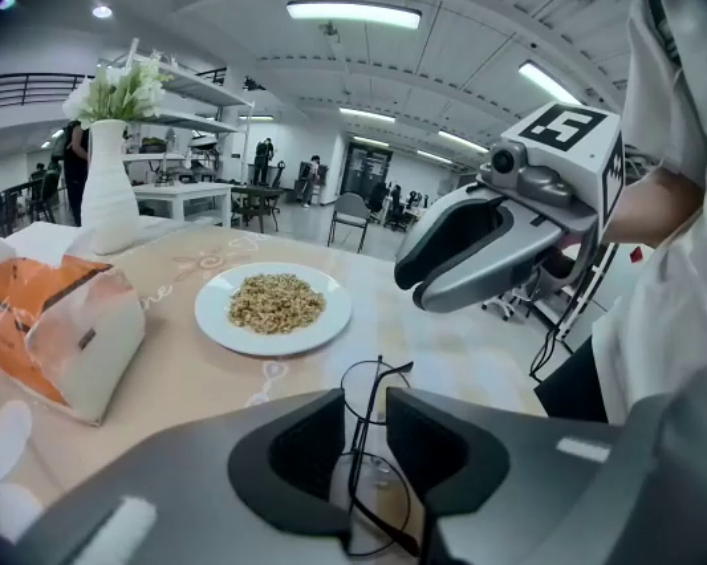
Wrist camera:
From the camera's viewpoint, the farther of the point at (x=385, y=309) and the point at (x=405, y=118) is the point at (x=405, y=118).
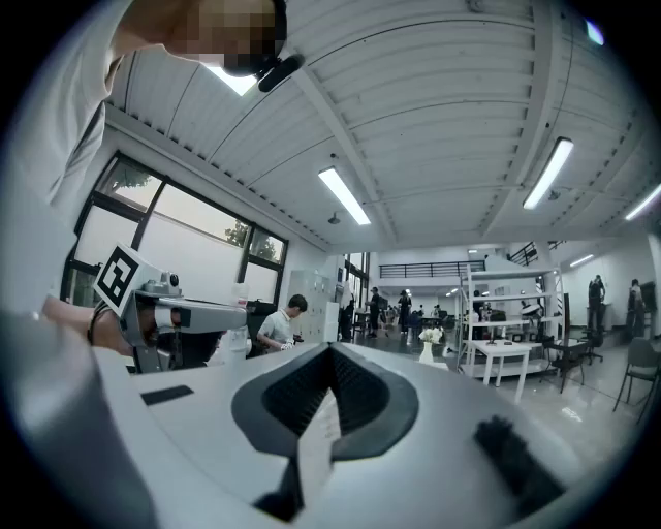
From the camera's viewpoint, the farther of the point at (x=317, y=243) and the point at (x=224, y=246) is the point at (x=317, y=243).
